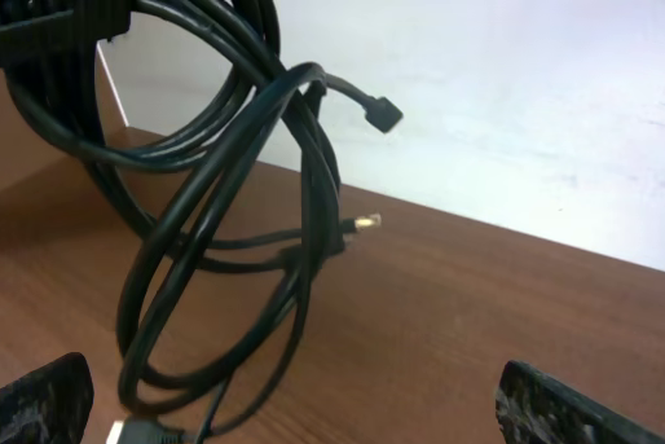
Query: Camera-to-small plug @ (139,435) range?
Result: About 16.6 inches.
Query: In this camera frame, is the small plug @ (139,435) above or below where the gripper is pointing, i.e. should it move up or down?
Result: Needs to go down.
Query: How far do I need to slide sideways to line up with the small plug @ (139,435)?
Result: It comes to 6.4 inches to the left.
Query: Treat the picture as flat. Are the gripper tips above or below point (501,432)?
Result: In the picture, the gripper tips are above point (501,432).
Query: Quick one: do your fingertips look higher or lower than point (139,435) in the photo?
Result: In the photo, the fingertips appear higher than point (139,435).
